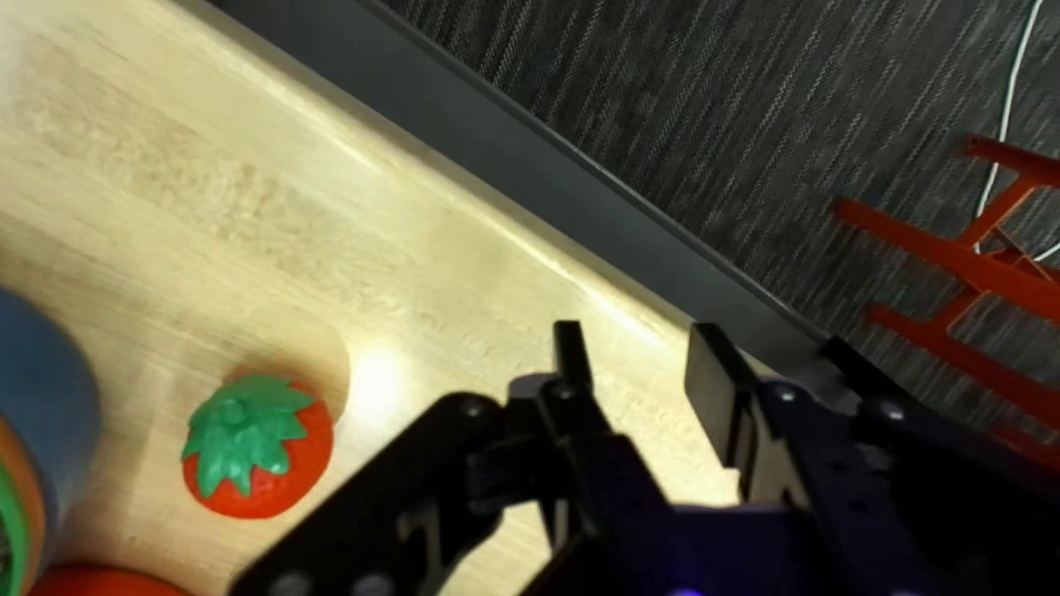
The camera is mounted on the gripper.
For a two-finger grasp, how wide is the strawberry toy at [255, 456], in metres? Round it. approximately 0.04 metres
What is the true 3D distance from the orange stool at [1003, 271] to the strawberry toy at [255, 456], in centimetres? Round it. approximately 109 centimetres
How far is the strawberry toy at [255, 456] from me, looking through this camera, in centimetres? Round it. approximately 18 centimetres
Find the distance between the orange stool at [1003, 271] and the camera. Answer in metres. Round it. approximately 0.92 metres
